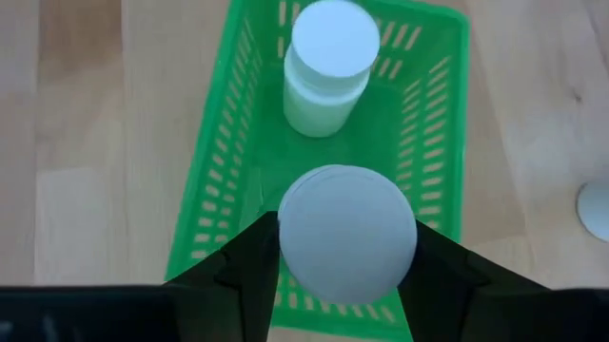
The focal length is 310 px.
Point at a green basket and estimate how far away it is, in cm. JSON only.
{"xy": [401, 138], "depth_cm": 19.3}
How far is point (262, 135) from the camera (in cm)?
19.0
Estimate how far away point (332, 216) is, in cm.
7.8
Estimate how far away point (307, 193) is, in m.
0.081
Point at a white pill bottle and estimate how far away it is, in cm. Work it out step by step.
Pixel: (335, 46)
Opposite edges: (286, 54), (366, 81)
Apparent span = sqrt((366 - 286)^2 + (81 - 54)^2) = 84 px
True span ≈ 3.6 cm
Distance = focal length * true span / apparent span = 310 * 3.6 / 84 = 13.3 cm
